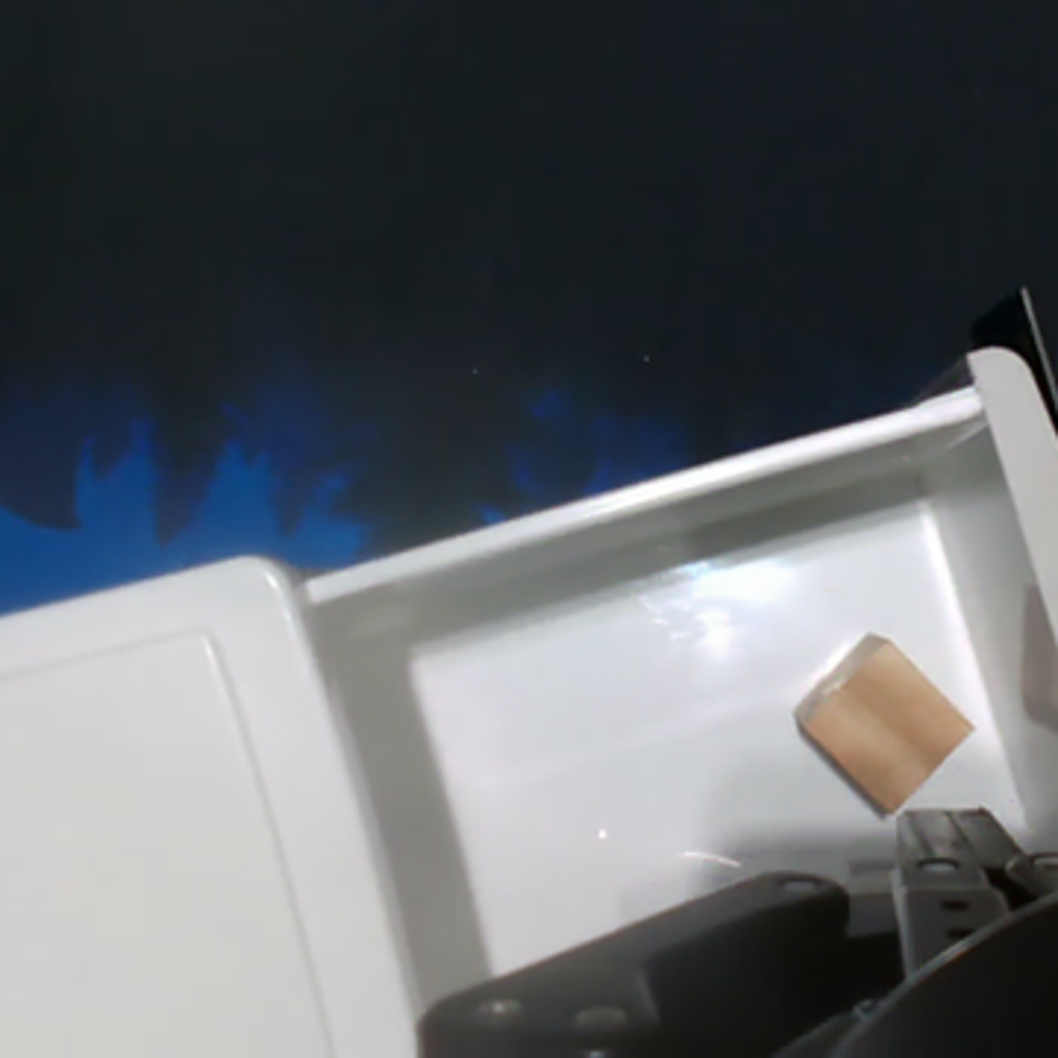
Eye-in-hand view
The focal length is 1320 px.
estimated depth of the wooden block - 12 inches
